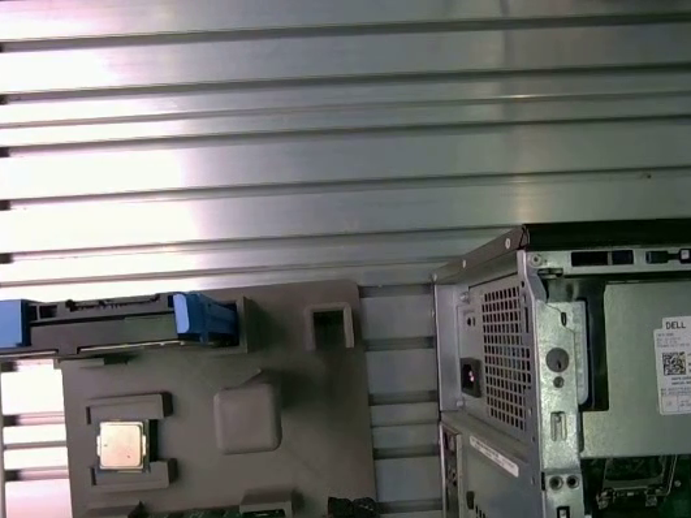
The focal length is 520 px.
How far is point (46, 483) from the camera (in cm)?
37.0
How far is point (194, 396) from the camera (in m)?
0.368
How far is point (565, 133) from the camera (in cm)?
38.6
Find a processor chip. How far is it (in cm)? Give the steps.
Pixel: (121, 439)
Opposite edges: (98, 446), (146, 446)
Size in the image = 146 - 98 = 48 px
Physical size ≈ 3.3 cm
Depth = focal length * physical size / size in the image = 520 * 3.3 / 48 = 35.8 cm
